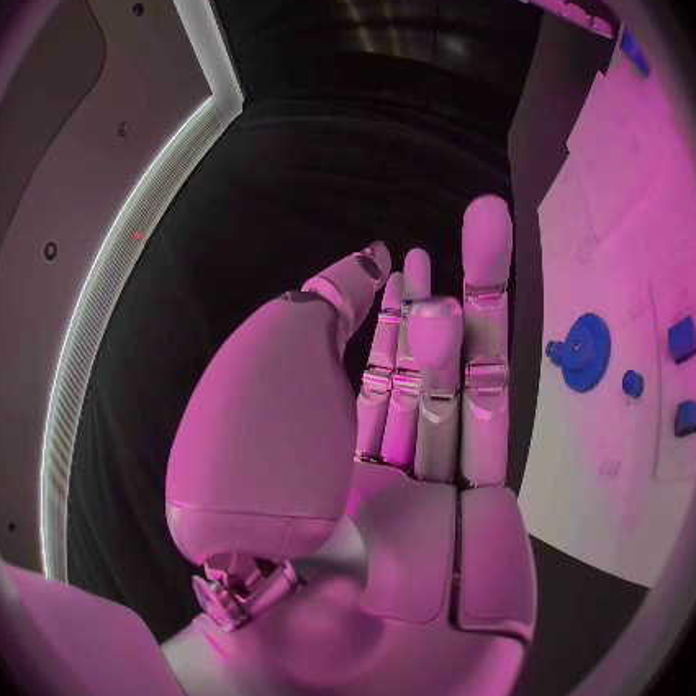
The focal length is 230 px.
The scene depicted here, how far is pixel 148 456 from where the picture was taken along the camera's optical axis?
59.2cm

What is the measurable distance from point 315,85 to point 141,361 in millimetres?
1500

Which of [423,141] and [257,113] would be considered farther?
[257,113]

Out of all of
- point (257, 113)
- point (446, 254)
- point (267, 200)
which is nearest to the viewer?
point (446, 254)

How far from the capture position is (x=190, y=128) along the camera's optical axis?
914 mm

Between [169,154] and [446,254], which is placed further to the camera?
[169,154]

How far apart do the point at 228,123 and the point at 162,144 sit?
475 millimetres

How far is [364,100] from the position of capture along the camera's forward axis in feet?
2.95

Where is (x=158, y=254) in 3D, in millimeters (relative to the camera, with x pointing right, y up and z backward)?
(-950, 364, -832)

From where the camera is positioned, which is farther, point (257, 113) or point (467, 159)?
point (257, 113)

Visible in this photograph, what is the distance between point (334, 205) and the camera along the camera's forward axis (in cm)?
71.9

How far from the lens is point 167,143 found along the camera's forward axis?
0.84 m

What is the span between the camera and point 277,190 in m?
0.79

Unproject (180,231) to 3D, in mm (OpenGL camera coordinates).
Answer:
(-812, 446, -842)

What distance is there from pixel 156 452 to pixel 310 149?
1.17 metres

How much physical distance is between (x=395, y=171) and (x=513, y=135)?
0.46 metres

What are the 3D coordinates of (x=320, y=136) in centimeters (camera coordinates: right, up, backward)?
(-12.2, 78.0, -84.6)

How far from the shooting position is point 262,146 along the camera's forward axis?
899 mm

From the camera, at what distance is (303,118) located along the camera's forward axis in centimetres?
91.5

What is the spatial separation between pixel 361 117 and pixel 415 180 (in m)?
0.47

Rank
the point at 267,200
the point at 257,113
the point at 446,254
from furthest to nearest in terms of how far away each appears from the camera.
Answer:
the point at 257,113, the point at 267,200, the point at 446,254

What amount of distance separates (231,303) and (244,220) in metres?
0.30

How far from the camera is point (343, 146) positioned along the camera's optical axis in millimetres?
803
